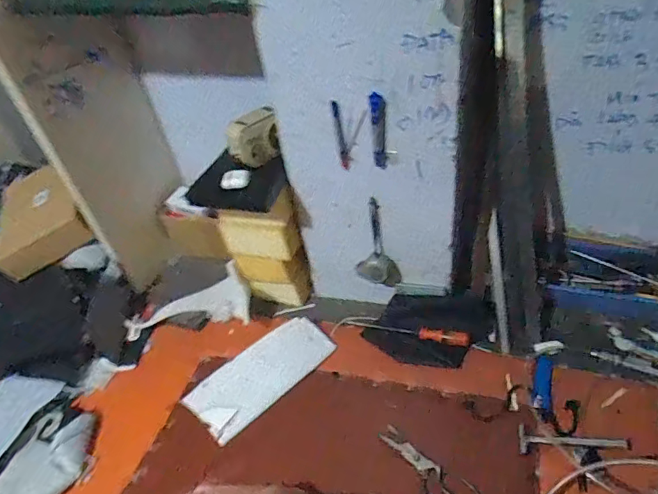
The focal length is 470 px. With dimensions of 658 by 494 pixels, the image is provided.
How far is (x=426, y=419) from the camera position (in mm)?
870

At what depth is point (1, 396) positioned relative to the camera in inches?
39.42

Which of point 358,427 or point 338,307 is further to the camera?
point 338,307

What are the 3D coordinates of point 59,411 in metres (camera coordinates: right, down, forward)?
(-0.527, 0.326, 0.999)

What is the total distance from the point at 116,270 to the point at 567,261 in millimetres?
1068

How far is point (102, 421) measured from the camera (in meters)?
0.986

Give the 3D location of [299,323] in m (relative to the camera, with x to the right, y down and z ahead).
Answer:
(-0.062, 0.169, 1.058)

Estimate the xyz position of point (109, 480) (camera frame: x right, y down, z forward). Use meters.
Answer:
(-0.387, 0.418, 0.892)

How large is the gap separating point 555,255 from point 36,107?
1.140 metres

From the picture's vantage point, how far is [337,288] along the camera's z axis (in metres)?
1.102

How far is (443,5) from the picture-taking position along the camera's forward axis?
2.163ft

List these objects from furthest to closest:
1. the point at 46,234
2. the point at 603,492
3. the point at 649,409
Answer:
1. the point at 46,234
2. the point at 649,409
3. the point at 603,492

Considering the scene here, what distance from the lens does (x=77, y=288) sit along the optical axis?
1.140m

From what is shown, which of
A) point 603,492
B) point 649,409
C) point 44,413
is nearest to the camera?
point 603,492

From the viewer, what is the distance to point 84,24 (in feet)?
3.412

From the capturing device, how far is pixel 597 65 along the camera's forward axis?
0.941m

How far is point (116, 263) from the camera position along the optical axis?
3.783ft

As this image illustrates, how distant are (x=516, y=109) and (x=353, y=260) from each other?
45.4 centimetres

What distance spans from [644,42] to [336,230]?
713mm

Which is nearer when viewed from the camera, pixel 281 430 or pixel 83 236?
pixel 281 430

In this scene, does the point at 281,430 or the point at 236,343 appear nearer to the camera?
the point at 281,430

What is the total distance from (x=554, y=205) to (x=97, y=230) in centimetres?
105.2

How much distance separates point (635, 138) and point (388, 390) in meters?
0.758
